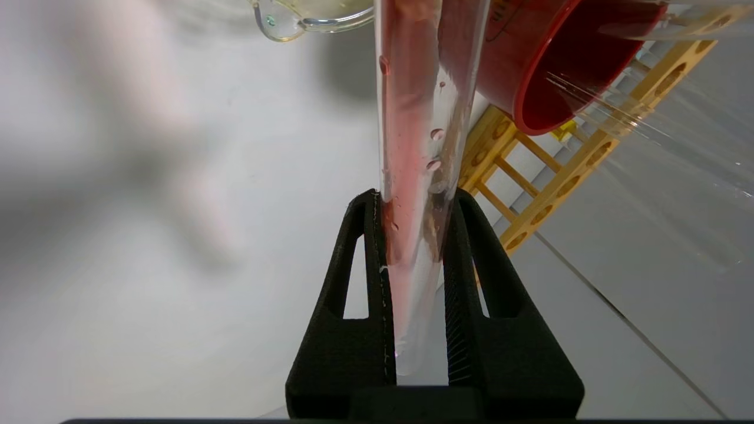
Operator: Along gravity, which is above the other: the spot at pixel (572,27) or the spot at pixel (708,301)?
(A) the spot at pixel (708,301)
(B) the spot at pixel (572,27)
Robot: A
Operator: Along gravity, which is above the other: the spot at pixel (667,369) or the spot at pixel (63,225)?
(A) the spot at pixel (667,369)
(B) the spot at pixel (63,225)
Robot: A
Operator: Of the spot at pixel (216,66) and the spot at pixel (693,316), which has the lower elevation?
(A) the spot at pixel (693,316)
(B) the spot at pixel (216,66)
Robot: B
